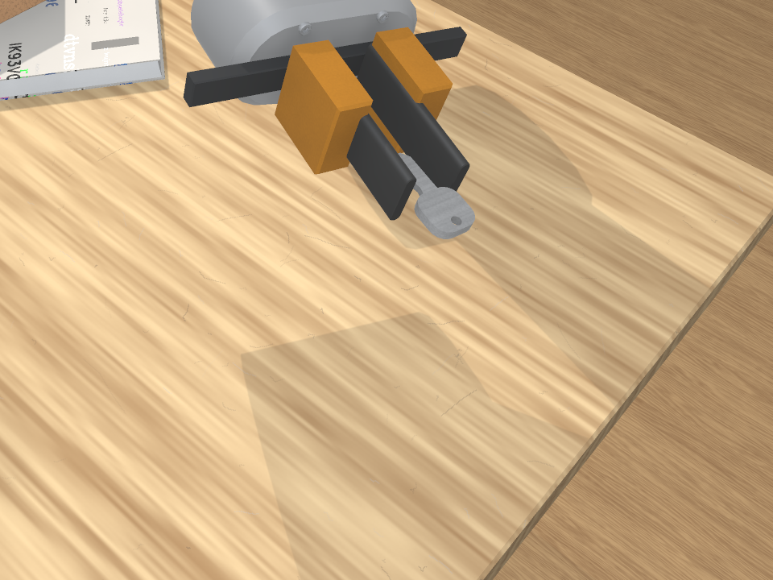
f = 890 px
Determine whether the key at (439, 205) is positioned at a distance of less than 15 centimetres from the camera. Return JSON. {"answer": false}
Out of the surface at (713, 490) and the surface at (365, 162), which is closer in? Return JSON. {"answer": "surface at (365, 162)"}
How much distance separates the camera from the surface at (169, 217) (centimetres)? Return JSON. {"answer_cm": 51.6}
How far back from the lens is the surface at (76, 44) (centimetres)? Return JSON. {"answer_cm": 58.2}
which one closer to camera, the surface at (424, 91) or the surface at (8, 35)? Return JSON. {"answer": "surface at (424, 91)"}
